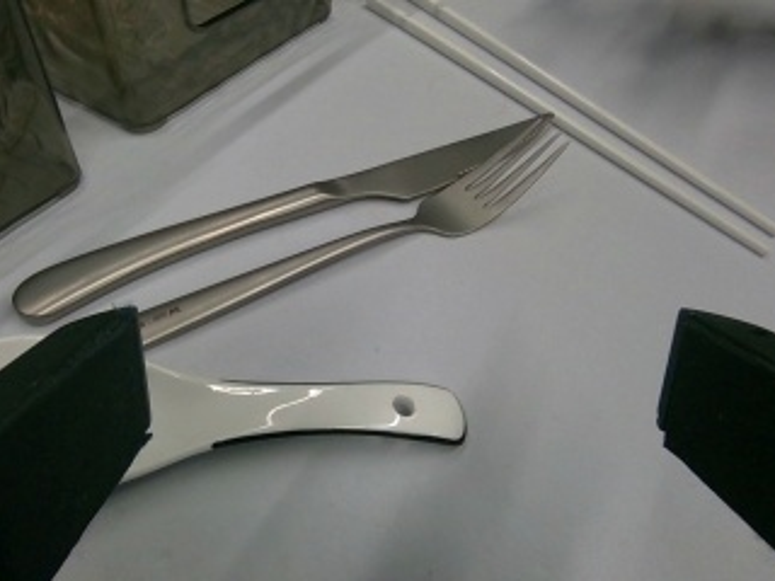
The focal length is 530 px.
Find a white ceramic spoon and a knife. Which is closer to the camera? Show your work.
White ceramic spoon: at (211, 412), depth ≈ 14.4 cm
Knife: at (61, 286), depth ≈ 16.6 cm
Compare the depths: 14.4 < 16.6
Answer: white ceramic spoon
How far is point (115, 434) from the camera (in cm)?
7.5
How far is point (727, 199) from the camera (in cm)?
22.8
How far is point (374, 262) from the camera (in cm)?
18.7
